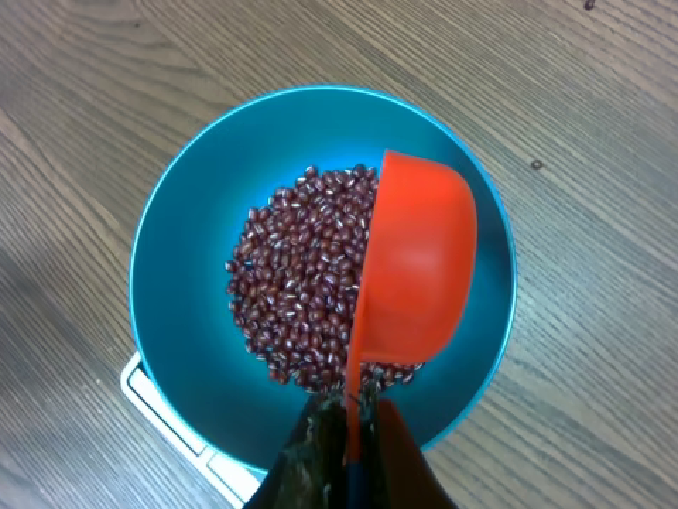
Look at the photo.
Q: Camera-to-round blue bowl at (185, 198) range? Measure in inches. Just the number.
A: 8.8
Q: Depth to the surface at (92, 399), please. Measure in inches. Just the number.
A: 12.4
Q: Need depth of the surface at (582, 436) from the camera. Measure in inches. Just the number.
A: 10.1
Q: How far from the camera would you say the surface at (581, 399) is? Measure in inches. Just the number.
A: 10.2
Q: How do the surface at (55, 77) and the surface at (651, 166) compare, which is closer to the camera?
A: surface at (651, 166)
Q: In this picture, how far from the camera is the surface at (568, 465)? Measure in inches. Just the number.
A: 10.1
Q: Give me the range from the camera to the surface at (523, 86). Measure in inches. Just the number.
A: 11.3
